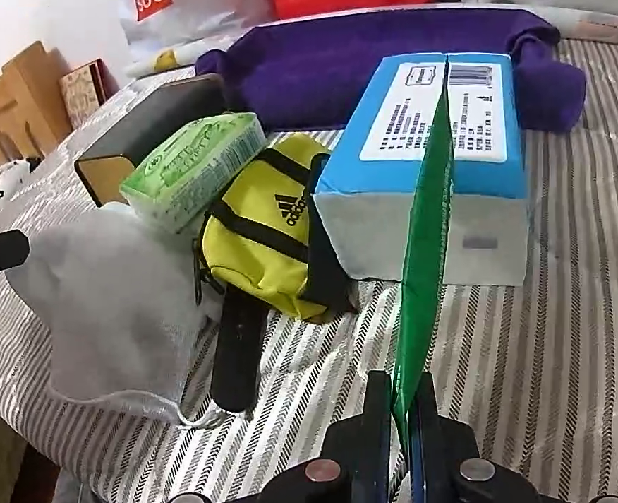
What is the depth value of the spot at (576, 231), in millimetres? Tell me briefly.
Roughly 199 millimeters from the viewpoint.
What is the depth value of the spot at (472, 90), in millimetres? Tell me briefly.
Roughly 211 millimeters from the viewpoint.
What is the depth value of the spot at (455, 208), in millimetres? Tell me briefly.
Roughly 164 millimeters from the viewpoint.
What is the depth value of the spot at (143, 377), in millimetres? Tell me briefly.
Roughly 196 millimeters from the viewpoint.
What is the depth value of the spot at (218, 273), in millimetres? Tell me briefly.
Roughly 198 millimeters from the viewpoint.
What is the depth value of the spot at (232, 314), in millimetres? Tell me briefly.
Roughly 215 millimeters from the viewpoint.
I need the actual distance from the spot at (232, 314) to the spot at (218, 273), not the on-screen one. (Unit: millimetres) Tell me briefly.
Straight line: 27 millimeters.
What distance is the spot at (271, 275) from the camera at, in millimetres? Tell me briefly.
Looks like 202 millimeters.
